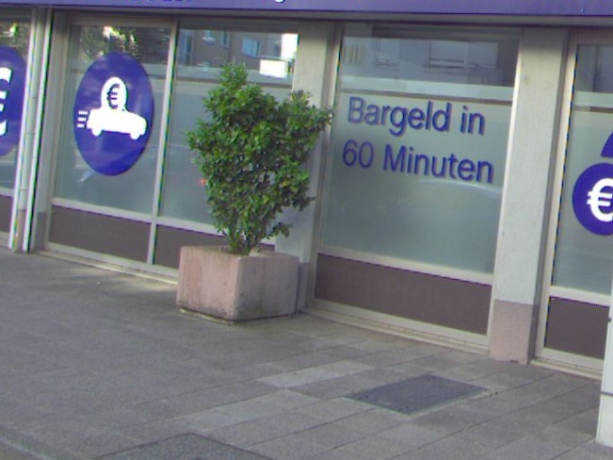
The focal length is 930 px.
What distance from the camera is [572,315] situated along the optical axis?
6.56m

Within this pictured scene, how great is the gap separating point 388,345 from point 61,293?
2.92 meters

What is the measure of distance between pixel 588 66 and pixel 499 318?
1.97 m

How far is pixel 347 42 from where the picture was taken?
820cm

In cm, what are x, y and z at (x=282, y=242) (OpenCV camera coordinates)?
(-18, 10, 836)

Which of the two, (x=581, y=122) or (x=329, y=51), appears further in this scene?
(x=329, y=51)

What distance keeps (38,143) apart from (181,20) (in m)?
2.19

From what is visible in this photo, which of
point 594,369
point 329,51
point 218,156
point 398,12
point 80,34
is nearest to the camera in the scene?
point 594,369

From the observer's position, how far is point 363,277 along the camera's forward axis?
787 cm

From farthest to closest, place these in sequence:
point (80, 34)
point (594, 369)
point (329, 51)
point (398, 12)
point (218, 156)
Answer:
point (80, 34) > point (329, 51) > point (218, 156) > point (398, 12) > point (594, 369)

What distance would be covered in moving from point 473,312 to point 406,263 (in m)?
0.70

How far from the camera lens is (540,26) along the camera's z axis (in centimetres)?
661

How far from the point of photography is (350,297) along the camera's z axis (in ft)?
26.1

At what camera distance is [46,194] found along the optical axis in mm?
10684

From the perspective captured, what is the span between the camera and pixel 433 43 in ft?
29.2

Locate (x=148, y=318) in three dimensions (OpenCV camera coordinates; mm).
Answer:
(-1154, 653, 7741)

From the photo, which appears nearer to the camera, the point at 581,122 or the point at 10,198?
the point at 581,122

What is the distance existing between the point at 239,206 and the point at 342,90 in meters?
1.36

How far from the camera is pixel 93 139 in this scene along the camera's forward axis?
10281 millimetres

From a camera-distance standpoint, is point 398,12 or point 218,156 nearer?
point 398,12

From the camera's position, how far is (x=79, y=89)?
34.1 ft

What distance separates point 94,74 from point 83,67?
36 cm

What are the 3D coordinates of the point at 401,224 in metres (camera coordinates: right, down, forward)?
(0.95, -0.05, 9.27)
